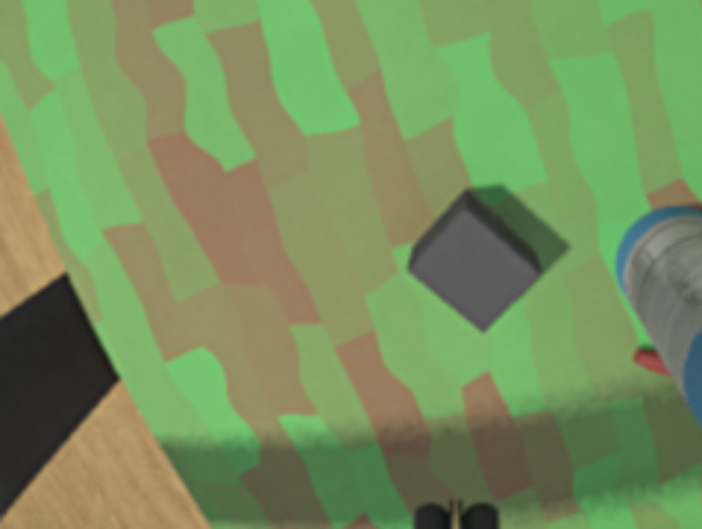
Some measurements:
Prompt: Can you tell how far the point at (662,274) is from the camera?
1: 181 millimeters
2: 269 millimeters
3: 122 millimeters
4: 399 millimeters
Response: 1

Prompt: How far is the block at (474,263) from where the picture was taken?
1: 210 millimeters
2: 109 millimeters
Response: 1

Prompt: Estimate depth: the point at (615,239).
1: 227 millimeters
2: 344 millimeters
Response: 1

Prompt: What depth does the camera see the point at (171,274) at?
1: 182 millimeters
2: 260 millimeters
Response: 2

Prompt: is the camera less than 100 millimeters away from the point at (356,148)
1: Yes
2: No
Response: 2

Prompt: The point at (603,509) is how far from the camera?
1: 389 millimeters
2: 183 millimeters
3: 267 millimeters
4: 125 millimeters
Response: 3

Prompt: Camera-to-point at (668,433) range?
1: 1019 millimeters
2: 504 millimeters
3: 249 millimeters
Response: 3

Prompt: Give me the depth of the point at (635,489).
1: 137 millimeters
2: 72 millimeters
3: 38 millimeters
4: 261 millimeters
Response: 4

